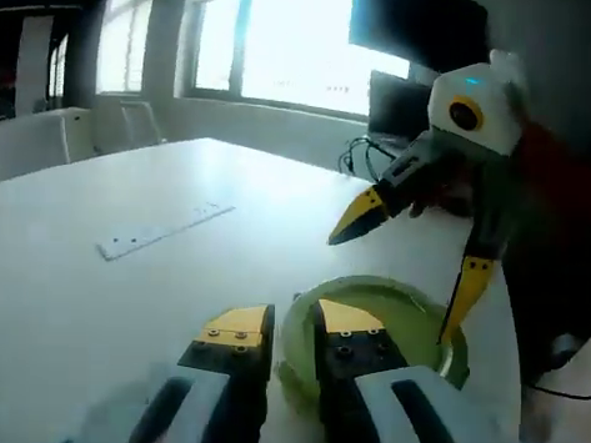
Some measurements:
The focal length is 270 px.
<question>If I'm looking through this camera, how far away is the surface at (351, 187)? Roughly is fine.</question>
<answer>0.76 meters</answer>
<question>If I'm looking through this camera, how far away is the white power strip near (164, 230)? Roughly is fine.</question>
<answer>0.43 meters</answer>
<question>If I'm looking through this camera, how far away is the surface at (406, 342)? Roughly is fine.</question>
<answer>0.19 meters</answer>
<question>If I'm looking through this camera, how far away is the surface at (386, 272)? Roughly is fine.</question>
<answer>0.41 meters</answer>
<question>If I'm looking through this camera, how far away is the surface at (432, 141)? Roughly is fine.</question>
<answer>0.20 meters</answer>
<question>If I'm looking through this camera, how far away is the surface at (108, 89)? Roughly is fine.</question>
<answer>2.58 meters</answer>
